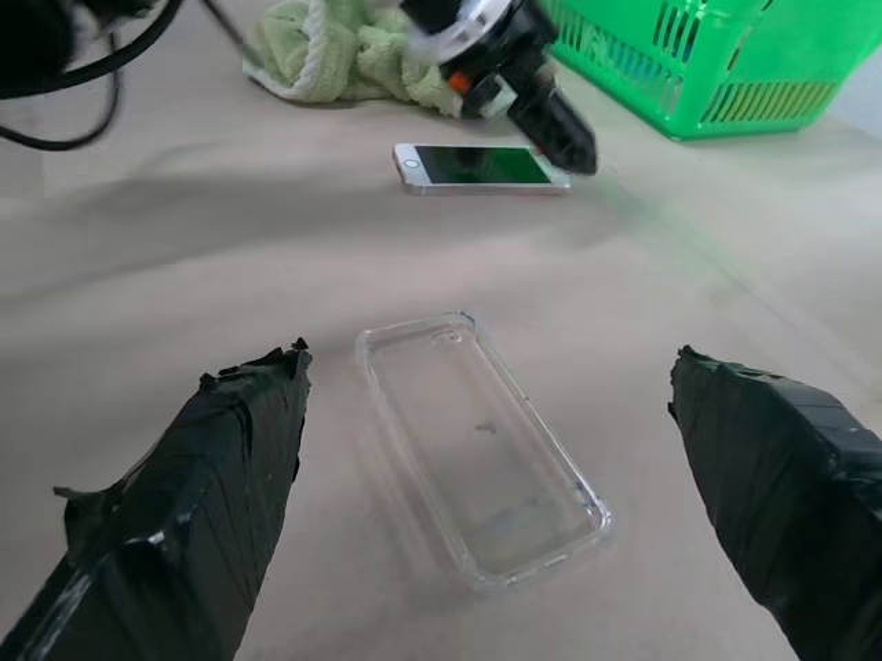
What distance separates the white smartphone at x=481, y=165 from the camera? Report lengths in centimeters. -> Around 36.2 cm.
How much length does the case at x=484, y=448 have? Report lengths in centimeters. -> 11.9 cm.
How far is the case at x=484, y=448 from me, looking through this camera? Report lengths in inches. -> I'd estimate 8.5 in.
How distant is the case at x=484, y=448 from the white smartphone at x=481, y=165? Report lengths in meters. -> Just about 0.215 m.
